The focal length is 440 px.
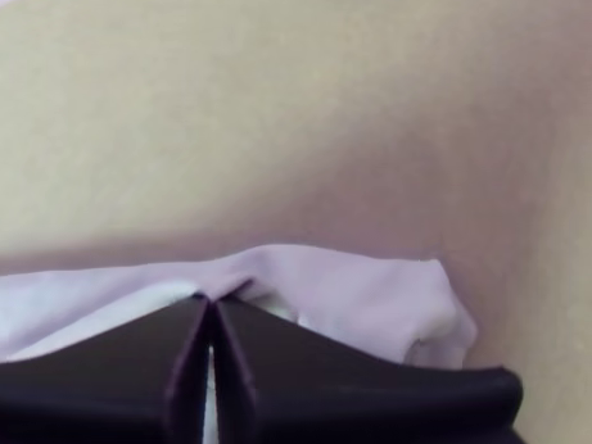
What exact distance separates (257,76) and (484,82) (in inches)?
3.44

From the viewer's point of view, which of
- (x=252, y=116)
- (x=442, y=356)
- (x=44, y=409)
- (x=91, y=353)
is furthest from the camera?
(x=252, y=116)

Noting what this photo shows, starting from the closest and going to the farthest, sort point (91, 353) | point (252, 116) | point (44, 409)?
point (44, 409) < point (91, 353) < point (252, 116)

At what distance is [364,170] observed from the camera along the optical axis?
15.6cm

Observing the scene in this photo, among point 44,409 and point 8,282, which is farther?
point 8,282

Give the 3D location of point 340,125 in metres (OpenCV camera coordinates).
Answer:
(0.017, -0.035, 0.158)

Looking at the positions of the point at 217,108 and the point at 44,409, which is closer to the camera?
the point at 44,409

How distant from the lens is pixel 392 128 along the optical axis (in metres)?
0.154

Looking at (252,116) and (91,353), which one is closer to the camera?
(91,353)

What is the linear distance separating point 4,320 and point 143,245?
75mm

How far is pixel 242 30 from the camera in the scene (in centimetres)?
16.4

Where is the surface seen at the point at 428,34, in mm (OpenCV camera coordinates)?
(53, -69, 152)

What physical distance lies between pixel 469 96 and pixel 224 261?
4.27 inches

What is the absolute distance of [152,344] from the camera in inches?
2.52

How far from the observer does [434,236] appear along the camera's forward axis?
0.152 metres

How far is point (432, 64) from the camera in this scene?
152 millimetres

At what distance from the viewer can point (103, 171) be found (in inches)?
6.86

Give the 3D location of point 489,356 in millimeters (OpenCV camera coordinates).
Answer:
(73, 50, 148)

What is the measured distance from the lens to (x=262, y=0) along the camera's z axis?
0.163m

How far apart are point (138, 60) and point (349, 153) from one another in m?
0.098

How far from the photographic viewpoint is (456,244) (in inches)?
5.92

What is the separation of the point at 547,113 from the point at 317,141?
0.090 meters
